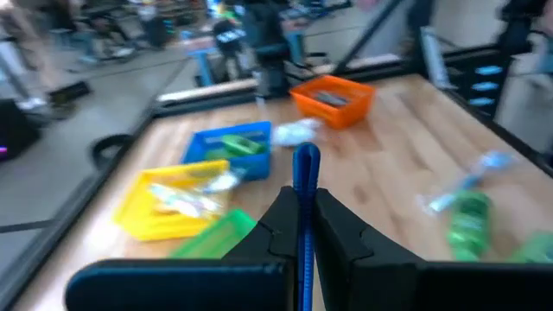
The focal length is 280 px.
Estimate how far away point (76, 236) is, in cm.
45.2
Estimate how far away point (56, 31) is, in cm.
400.7
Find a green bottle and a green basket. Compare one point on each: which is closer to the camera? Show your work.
Green bottle: at (469, 230), depth ≈ 31.1 cm
Green basket: at (219, 238), depth ≈ 34.6 cm
Compare the depths: 31.1 < 34.6
Answer: green bottle
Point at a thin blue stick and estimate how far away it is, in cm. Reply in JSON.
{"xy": [308, 154], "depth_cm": 10.2}
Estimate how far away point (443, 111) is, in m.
0.563
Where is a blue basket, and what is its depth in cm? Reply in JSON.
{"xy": [206, 142], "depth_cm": 55.4}
